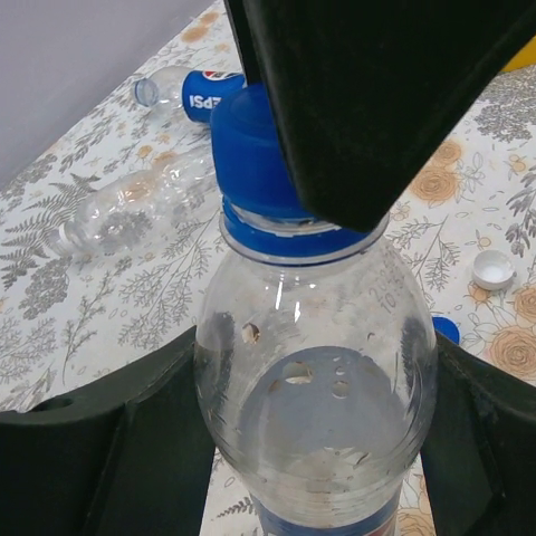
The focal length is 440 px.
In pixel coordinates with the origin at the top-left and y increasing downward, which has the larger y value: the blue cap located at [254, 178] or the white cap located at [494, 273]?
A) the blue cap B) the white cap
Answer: B
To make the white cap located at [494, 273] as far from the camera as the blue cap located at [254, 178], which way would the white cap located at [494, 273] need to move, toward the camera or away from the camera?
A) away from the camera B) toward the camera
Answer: B
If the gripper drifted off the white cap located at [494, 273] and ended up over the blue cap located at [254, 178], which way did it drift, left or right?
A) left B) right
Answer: A
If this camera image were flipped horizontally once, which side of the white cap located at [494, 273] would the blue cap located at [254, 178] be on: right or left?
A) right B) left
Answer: A
